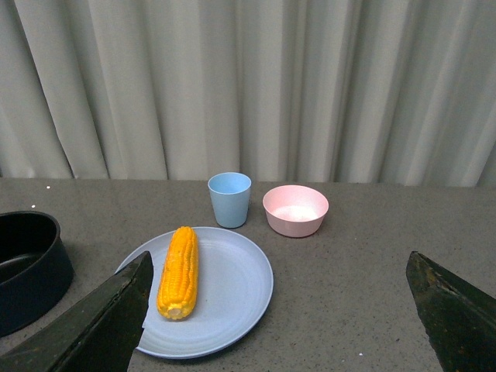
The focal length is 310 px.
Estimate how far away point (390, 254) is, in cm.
50.8
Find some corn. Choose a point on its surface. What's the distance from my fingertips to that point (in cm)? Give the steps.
Where the fingertips would meet: pixel (272, 259), depth ≈ 10.0 cm
Corn: pixel (179, 272), depth ≈ 40.5 cm
Ahead = object depth - fingertip depth = 40.5 - 10.0 = 30.5 cm
Right of the fingertips ≈ -9.9 cm
Down from the fingertips ≈ 8.6 cm
Distance = sqrt(ahead^2 + right^2 + down^2) = sqrt(30.5^2 + (-9.9)^2 + 8.6^2) = 33.2 cm
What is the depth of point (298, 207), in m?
0.616
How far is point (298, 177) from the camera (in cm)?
76.2
